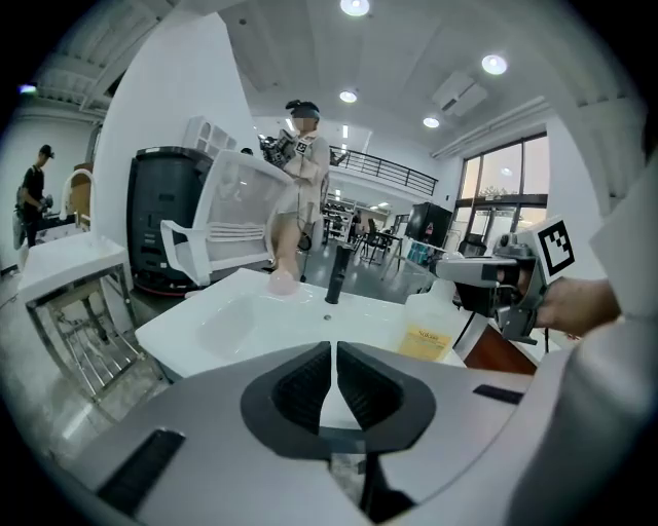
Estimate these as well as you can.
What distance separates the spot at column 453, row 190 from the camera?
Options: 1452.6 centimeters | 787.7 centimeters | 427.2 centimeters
427.2 centimeters
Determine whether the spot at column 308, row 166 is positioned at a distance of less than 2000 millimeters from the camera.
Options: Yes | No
Yes
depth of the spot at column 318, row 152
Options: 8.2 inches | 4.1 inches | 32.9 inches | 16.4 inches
32.9 inches
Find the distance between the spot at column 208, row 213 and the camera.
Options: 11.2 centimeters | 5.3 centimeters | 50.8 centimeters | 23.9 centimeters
50.8 centimeters
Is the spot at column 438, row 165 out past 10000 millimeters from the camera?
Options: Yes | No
No
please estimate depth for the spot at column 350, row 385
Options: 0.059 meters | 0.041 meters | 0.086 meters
0.086 meters
